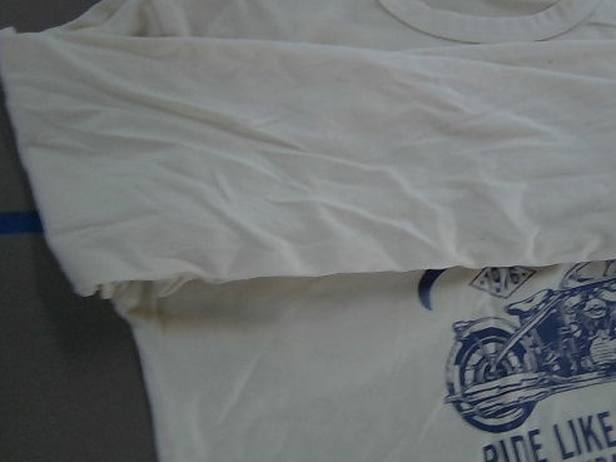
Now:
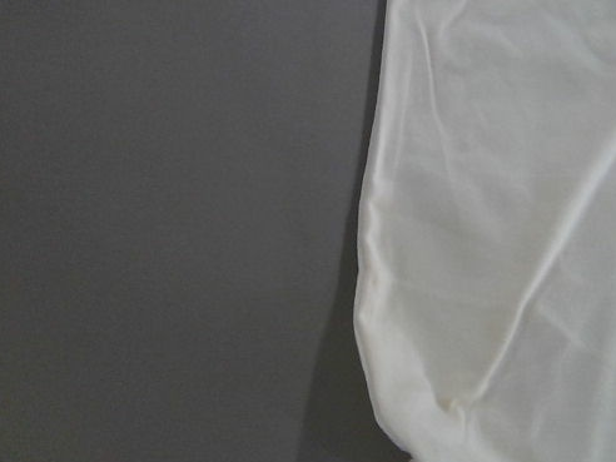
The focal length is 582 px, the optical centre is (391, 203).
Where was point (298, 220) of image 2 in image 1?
out of view
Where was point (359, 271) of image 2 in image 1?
out of view
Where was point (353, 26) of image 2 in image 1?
out of view
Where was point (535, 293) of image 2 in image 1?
out of view
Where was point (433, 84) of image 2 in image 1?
out of view
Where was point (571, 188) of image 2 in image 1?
out of view
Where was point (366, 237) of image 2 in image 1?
out of view
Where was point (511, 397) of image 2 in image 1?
out of view
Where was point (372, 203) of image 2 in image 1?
out of view
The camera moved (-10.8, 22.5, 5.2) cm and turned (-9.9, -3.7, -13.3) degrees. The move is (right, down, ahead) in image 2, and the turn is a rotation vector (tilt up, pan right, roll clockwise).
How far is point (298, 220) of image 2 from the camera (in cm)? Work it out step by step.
In image 1: out of view, so can't triangulate
Depth by eye ≈ 19.1 cm
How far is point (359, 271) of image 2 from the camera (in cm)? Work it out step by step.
In image 1: out of view, so can't triangulate
Depth by eye ≈ 19.5 cm
